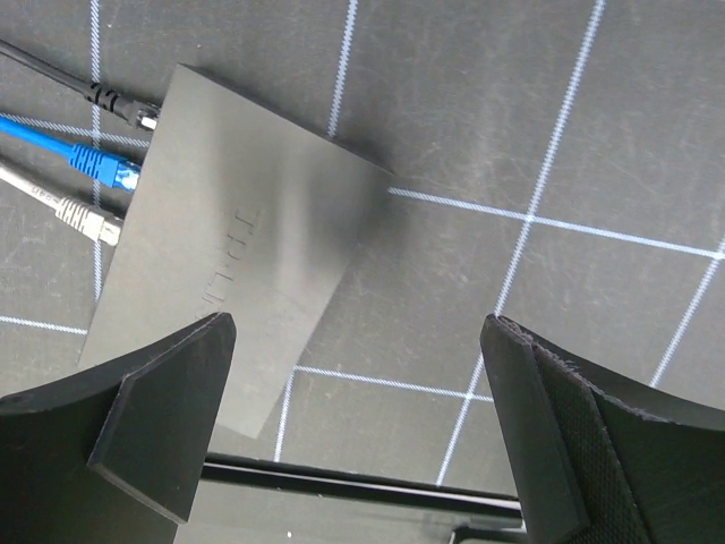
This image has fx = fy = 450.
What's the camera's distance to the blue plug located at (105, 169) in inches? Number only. 7.7
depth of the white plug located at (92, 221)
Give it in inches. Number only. 8.1
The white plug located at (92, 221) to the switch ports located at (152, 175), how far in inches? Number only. 1.7
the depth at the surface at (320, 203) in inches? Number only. 7.6
